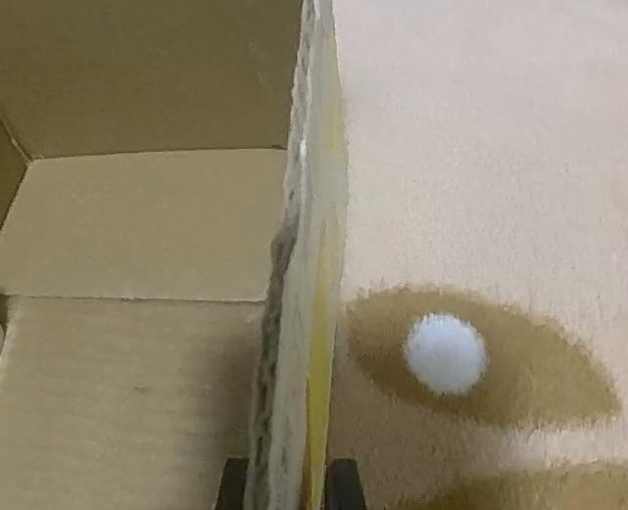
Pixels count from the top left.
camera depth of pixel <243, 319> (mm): 196
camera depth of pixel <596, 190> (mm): 225
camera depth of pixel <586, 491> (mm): 159
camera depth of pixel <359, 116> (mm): 256
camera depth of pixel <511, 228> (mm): 216
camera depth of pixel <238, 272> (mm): 206
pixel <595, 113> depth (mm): 253
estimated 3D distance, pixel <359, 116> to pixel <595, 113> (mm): 110
